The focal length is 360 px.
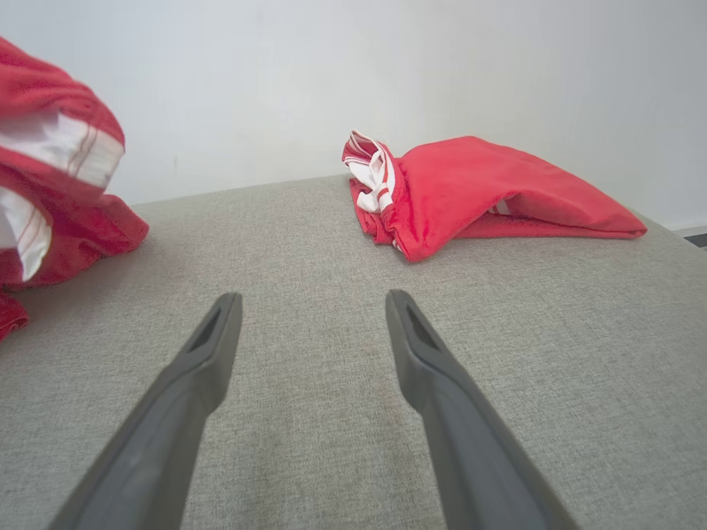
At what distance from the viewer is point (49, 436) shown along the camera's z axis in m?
0.150

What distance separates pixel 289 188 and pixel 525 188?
230 mm

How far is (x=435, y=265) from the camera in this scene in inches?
9.74

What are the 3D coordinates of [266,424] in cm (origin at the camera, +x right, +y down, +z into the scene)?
(-3.9, 7.2, 15.6)

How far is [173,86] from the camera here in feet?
1.585

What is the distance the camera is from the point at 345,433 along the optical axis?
15.3 centimetres

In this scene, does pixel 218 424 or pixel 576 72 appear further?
pixel 576 72

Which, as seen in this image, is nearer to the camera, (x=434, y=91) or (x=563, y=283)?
(x=563, y=283)

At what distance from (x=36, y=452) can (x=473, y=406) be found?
0.631ft

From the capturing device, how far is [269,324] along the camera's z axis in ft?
0.671

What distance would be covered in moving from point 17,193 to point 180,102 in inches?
15.15

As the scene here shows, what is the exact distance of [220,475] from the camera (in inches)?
5.48

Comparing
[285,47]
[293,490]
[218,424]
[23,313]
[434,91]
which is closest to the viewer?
[293,490]

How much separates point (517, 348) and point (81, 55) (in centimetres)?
59.2

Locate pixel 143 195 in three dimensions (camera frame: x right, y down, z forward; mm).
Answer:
(-324, -108, 540)

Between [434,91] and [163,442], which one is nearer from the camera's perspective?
[163,442]

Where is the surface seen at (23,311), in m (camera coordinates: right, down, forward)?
(-0.215, 0.030, 0.213)

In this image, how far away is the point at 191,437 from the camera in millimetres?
69

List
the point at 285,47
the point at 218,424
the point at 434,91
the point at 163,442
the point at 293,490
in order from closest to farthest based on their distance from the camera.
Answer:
the point at 163,442, the point at 293,490, the point at 218,424, the point at 285,47, the point at 434,91

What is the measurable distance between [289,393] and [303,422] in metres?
0.017

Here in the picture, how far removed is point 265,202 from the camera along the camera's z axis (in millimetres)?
356

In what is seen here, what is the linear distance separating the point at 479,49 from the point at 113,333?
57.5 cm

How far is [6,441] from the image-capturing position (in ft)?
0.485
